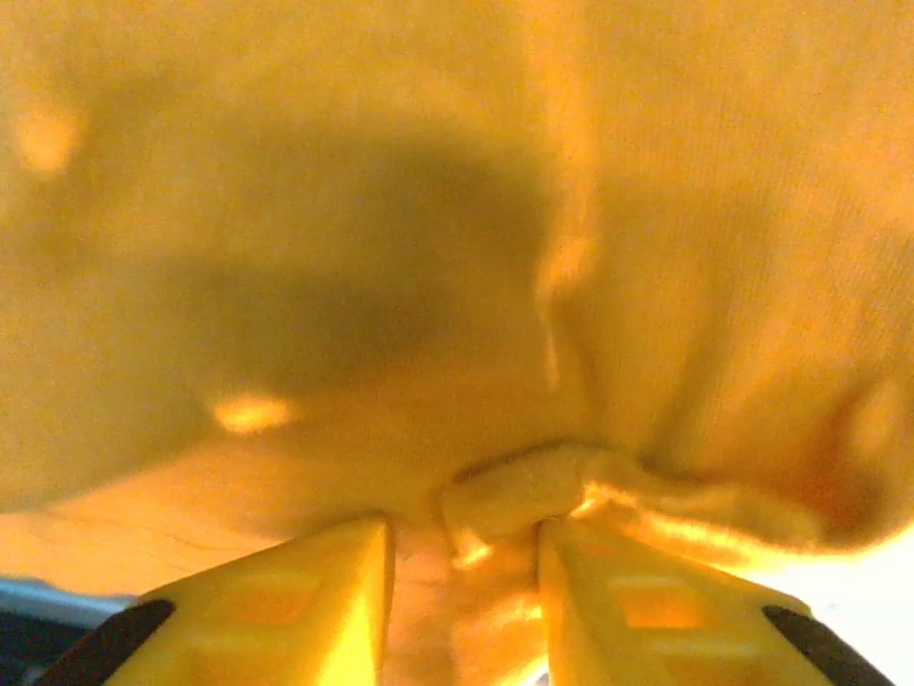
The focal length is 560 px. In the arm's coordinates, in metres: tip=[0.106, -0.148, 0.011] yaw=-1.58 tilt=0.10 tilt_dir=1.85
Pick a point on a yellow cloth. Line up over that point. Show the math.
Yellow cloth: at (452, 235)
Going straight down, the gripper lands at: (464, 546)
Offset right in the image ≈ -0.001 m
Offset up in the image ≈ 0.053 m
Image right, in the arm's axes = (cos(yaw), sin(yaw)) = (cos(-1.58), sin(-1.58)) = (-0.009, -1.000)
Image up, in the arm's axes = (-sin(yaw), cos(yaw)) = (1.000, -0.009)
Move = offset right * image right + offset up * image up = -0.001 * (-0.009, -1.000) + 0.053 * (1.000, -0.009) = (0.053, 0.001) m
Goal = tip + move = (0.106, -0.148) + (0.053, 0.001) = (0.159, -0.147) m
Distance to move = sqrt(0.053^2 + 0.001^2) = 0.053 m
Lined up to begin with (within 0.02 m)? 0.053 >= 0.02, so no
